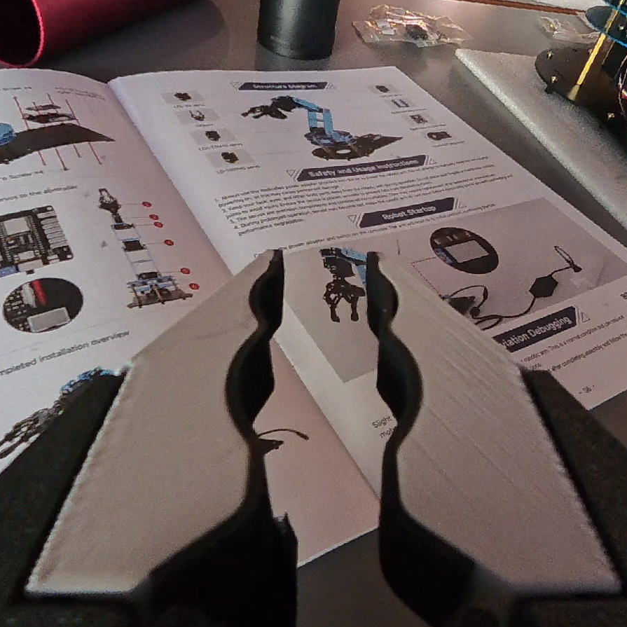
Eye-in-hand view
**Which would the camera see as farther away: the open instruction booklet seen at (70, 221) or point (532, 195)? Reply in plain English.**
Point (532, 195) is more distant.

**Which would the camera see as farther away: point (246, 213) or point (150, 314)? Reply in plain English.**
Point (246, 213) is more distant.

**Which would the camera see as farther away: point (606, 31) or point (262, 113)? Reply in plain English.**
Point (606, 31) is more distant.

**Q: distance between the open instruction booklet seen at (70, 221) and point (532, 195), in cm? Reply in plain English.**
Around 25 cm, point to point.

